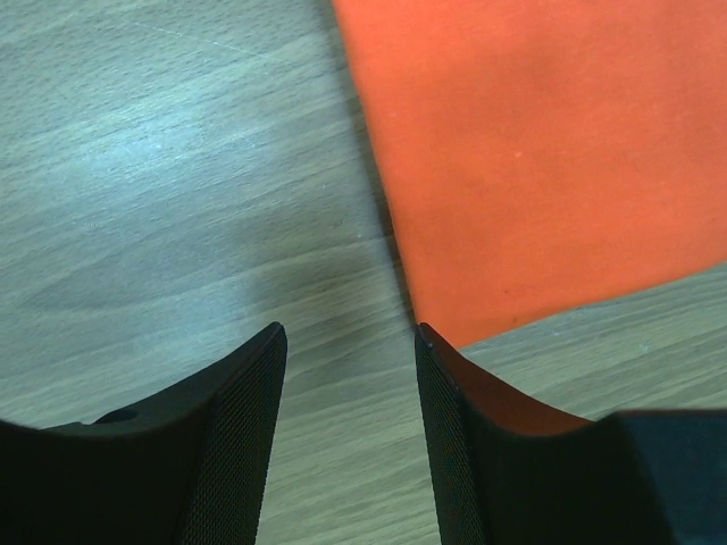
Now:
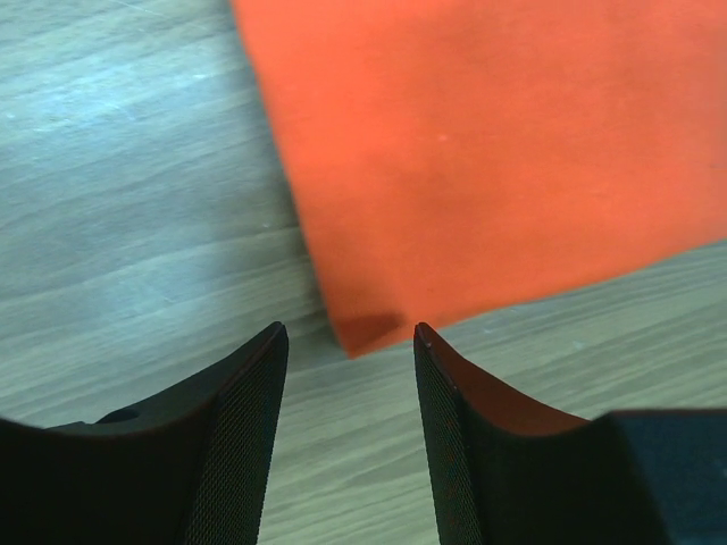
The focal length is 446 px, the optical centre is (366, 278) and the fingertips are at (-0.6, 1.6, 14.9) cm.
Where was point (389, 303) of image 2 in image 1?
[470, 303]
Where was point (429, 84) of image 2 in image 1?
[505, 108]
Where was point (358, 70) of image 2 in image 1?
[444, 99]
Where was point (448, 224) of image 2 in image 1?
[522, 230]
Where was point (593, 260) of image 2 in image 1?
[658, 263]
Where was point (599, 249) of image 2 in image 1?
[663, 252]
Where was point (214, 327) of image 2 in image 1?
[307, 329]
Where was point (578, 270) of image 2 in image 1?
[644, 273]
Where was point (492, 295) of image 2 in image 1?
[562, 297]
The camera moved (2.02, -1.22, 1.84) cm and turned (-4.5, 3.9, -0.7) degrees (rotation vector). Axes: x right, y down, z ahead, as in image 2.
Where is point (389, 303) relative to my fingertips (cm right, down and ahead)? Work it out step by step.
Match in image 1: (470, 303)
Lens distortion: small
With the camera's turn undone = (470, 303) rotated by (4.5, -3.9, 0.7) degrees = (438, 269)
Parallax in x = 438 - 389 = 49 px
Pixels from centre = 438 - 366 = 72 px
Depth = (focal length · move right - pixels from centre · move ahead) / parallax = (446 · 2.02 - 72 · 1.84) / 49 = (900.92 - 132.48) / 49 = 768.44 / 49 = 15.7 cm
Right of the camera = (x - centre x) · depth / focal length = (389 - 366) · 15.7 / 446 = 0.8 cm
Down from the camera = (y - centre y) · depth / focal length = (303 - 278) · 15.7 / 446 = 0.9 cm
From the fingertips = (right, down, depth) - fingertips = (0.8, 0.9, 15.7) - (-0.6, 1.6, 14.9) = (1.4, -0.7, 0.8) cm
Between the fingers? maybe
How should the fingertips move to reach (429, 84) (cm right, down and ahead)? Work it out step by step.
Match in image 1: (505, 108)
Lens distortion: small
With the camera's turn undone = (505, 108) rotated by (4.5, -3.9, 0.7) degrees = (479, 72)
Parallax in x = 479 - 429 = 50 px
Pixels from centre = 479 - 366 = 113 px
Depth = (focal length · move right - pixels from centre · move ahead) / parallax = (446 · 2.02 - 113 · 1.84) / 50 = (900.92 - 207.92) / 50 = 693 / 50 = 13.9 cm
Right of the camera = (x - centre x) · depth / focal length = (429 - 366) · 13.9 / 446 = 2.0 cm
Down from the camera = (y - centre y) · depth / focal length = (84 - 278) · 13.9 / 446 = -6.0 cm
From the fingertips = (right, down, depth) - fingertips = (2.0, -6.0, 13.9) - (-0.6, 1.6, 14.9) = (2.6, -7.6, -1.0) cm
Between the fingers? no
